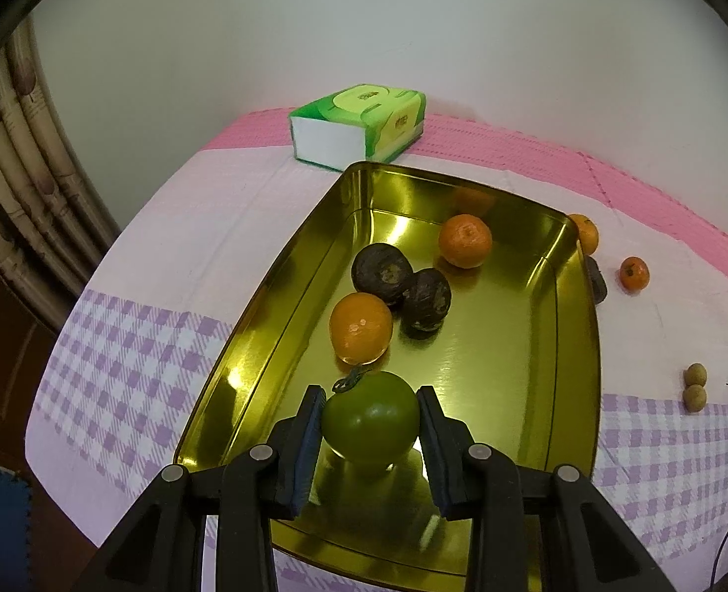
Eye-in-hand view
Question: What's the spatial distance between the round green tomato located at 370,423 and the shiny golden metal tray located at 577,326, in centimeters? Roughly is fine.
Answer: about 14 centimeters

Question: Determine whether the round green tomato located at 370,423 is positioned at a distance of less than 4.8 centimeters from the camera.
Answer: no

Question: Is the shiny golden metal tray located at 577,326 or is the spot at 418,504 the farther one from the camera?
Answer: the shiny golden metal tray located at 577,326

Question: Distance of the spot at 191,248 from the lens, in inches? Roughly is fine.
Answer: about 9 inches

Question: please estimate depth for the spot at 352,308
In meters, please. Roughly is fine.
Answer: about 0.16 meters

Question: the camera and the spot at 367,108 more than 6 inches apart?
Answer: yes

